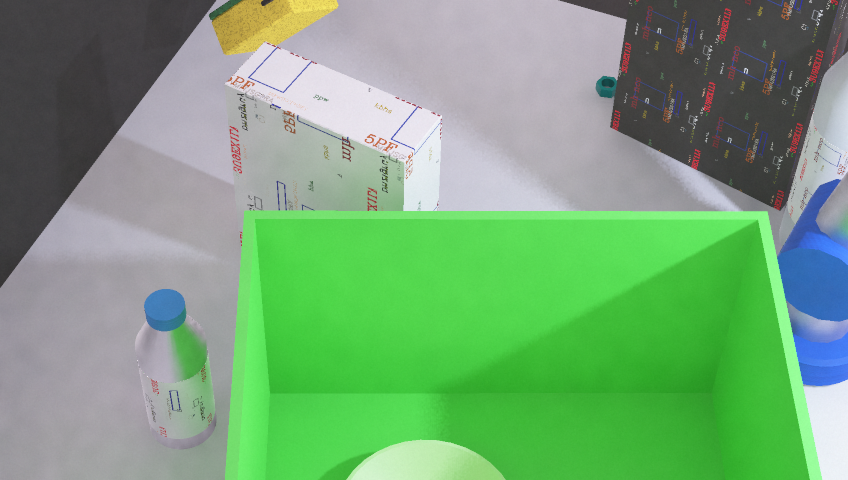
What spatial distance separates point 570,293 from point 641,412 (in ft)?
0.49

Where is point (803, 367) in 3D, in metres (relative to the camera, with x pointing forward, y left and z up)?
(1.340, -0.311, -0.105)

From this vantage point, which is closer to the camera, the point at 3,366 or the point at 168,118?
the point at 3,366

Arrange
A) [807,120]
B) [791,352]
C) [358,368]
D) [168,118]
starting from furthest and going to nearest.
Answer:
[168,118] → [807,120] → [358,368] → [791,352]

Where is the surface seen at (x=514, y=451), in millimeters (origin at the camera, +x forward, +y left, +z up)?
(1308, -72, -169)

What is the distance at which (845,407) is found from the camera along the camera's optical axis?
1.35 metres

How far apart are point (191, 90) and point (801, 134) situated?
0.57 metres

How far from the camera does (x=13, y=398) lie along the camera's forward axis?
1.33m

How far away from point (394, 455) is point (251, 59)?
1.102 ft

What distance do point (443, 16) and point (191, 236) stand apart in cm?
37.3

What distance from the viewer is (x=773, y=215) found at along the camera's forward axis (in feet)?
4.86

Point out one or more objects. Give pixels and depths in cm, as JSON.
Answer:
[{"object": "nut", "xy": [605, 90], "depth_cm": 157.0}, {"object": "bottle", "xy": [175, 373], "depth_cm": 122.8}]

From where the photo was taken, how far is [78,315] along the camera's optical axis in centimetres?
139.1

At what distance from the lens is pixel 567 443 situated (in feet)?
4.31

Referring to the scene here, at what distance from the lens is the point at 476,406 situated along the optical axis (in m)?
1.33

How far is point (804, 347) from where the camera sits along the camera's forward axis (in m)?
1.34

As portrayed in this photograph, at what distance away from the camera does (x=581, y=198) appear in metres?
1.49

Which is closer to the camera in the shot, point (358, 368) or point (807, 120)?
point (358, 368)
